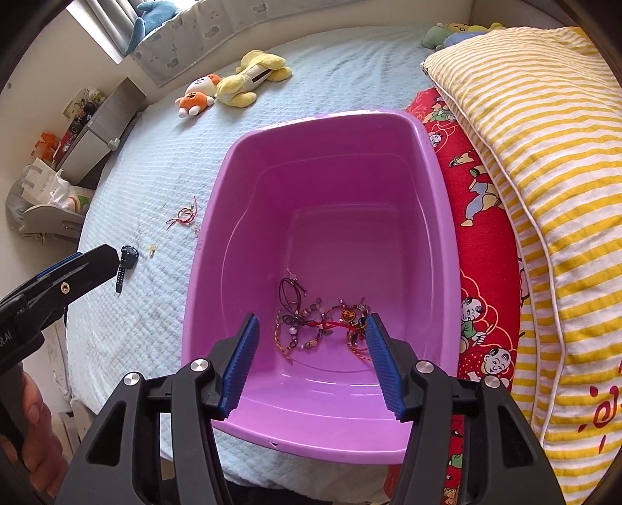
Could you estimate how far pixel 473,122 is from the camera? [cm]
Answer:
13.0 cm
Which is the more faraway one, pixel 177,216 or the purple plastic tub near 218,218?
Answer:
pixel 177,216
Which of pixel 298,274 and pixel 442,96 is at the front, depth-wise?
Answer:
pixel 442,96
Distance from pixel 437,316 to the purple plastic tub near 218,218? [cm]
Answer:
25.5 cm
